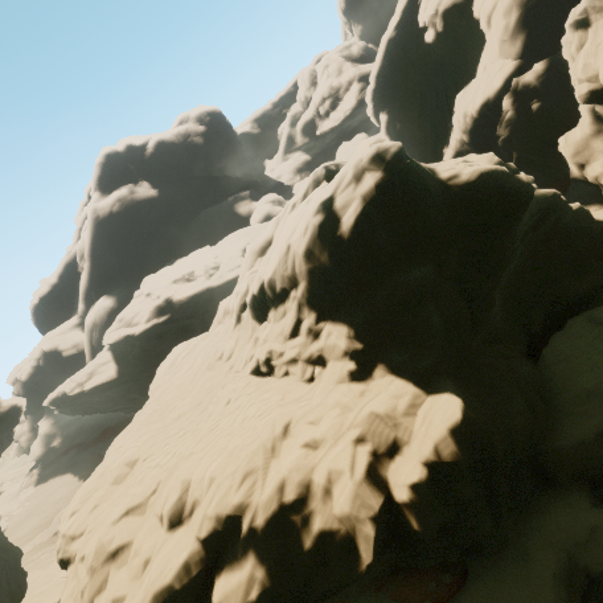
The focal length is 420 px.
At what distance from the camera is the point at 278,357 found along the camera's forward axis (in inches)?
594

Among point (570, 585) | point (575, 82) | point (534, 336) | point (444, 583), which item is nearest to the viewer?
point (570, 585)

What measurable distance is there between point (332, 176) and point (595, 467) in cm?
1484

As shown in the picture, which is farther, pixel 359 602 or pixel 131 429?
pixel 131 429

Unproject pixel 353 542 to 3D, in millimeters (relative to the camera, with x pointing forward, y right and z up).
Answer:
(9171, 1159, -5377)

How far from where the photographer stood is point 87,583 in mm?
13558

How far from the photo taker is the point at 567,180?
32.9 meters

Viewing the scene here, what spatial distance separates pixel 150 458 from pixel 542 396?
14.6 m

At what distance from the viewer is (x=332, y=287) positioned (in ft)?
43.0

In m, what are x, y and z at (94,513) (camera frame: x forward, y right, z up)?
(16.29, -8.05, -8.29)

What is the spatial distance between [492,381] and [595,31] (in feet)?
61.0

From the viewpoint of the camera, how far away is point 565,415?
11786 mm

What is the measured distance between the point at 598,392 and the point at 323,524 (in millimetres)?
8705

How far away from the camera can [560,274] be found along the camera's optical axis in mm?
17529

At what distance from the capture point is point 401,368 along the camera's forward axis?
37.0ft

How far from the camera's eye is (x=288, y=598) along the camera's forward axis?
31.7 ft

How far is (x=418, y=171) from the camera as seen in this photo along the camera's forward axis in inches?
466

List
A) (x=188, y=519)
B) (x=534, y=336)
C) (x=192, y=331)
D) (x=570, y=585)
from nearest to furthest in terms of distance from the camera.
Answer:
(x=570, y=585) → (x=188, y=519) → (x=534, y=336) → (x=192, y=331)

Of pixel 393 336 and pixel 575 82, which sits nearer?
pixel 393 336

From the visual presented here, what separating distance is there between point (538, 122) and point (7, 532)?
7732cm

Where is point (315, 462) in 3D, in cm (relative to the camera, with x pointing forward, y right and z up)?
(1047, 35, -406)

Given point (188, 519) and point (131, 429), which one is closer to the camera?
point (188, 519)

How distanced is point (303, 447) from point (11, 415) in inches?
1450
